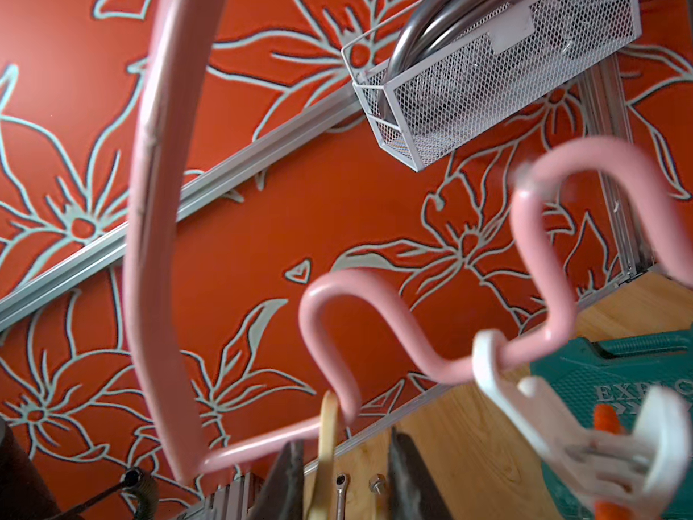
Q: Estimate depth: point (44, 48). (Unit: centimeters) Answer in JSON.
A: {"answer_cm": 41.1}
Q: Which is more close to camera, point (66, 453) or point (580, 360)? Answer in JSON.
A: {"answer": "point (580, 360)"}
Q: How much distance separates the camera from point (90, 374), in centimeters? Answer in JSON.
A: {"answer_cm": 56.4}
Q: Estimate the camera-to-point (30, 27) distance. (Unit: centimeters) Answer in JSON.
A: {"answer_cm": 40.2}
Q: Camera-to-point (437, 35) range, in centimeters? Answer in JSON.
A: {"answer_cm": 31.5}
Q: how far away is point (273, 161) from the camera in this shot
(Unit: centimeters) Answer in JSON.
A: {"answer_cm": 46.8}
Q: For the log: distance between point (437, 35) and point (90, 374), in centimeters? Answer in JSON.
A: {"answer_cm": 61.1}
